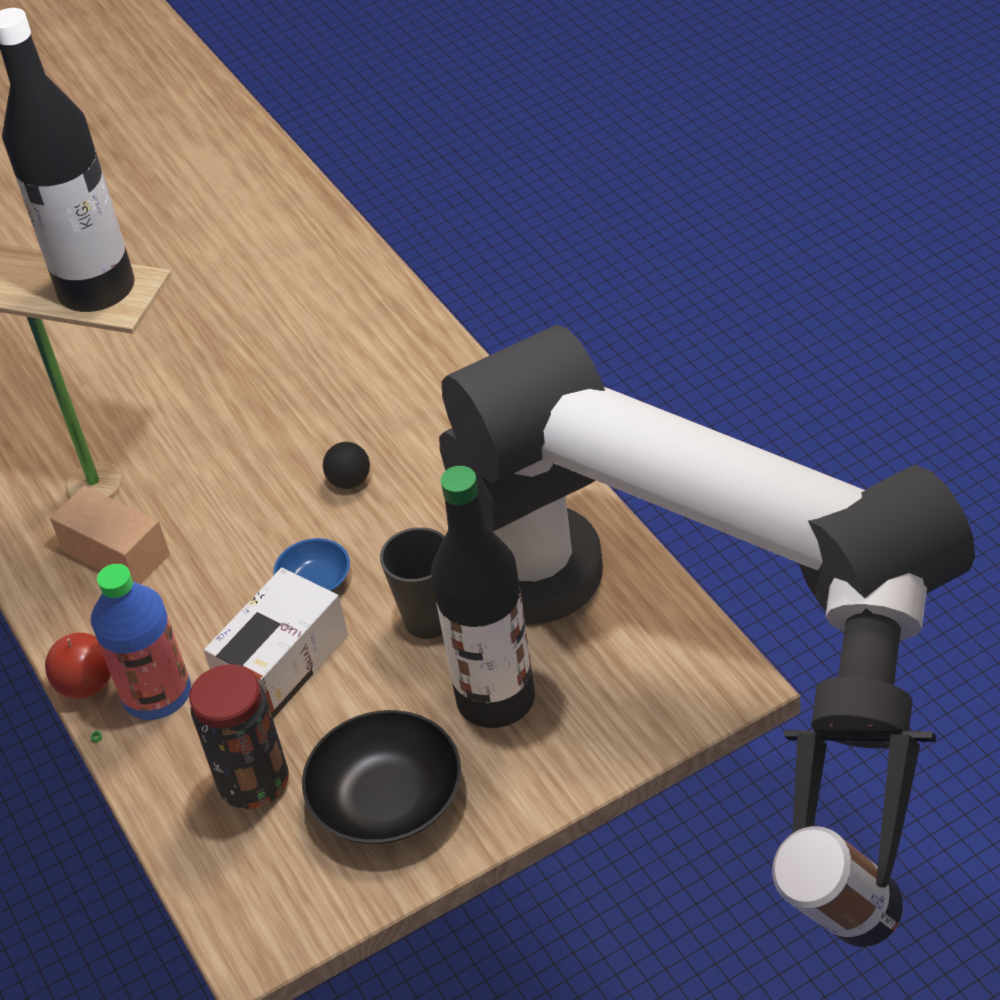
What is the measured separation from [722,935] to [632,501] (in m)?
0.75

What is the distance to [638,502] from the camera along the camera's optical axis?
3.00 meters

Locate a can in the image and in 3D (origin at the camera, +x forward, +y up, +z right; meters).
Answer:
[836, 887], at (1.546, -0.299, 0.260)

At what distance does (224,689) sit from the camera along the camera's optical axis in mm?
1768

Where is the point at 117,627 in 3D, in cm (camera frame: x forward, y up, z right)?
(184.1, -11.7, -35.2)

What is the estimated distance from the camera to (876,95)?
362.4 cm

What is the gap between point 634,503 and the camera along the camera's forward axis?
3.00 metres

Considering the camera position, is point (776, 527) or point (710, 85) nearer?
point (776, 527)

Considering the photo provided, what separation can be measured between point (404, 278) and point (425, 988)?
875mm

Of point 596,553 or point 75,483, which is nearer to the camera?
point 596,553

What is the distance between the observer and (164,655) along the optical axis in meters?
1.88

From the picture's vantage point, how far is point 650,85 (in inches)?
146.28

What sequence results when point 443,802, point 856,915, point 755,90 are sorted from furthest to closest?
point 755,90
point 443,802
point 856,915

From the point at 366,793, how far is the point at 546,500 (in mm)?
318

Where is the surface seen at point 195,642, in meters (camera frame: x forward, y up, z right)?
(1.993, -0.142, -0.303)

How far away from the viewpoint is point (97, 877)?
2.64 m

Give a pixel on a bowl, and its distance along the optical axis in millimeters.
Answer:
(316, 562), 2043 millimeters

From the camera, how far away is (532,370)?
5.757 feet

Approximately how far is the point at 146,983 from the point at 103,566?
0.71 metres
